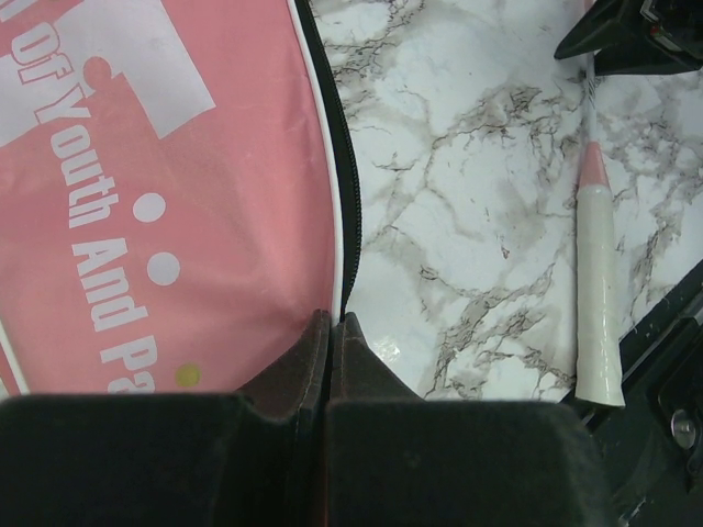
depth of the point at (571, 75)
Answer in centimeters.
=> 37.5 cm.
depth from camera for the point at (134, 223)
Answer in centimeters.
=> 15.0 cm from the camera.
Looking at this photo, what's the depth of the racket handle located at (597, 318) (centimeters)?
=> The depth is 30.4 cm.
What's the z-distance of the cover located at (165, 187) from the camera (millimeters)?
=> 152 mm from the camera.
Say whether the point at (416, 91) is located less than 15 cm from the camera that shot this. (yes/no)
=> no
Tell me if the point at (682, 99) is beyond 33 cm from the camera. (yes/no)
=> yes
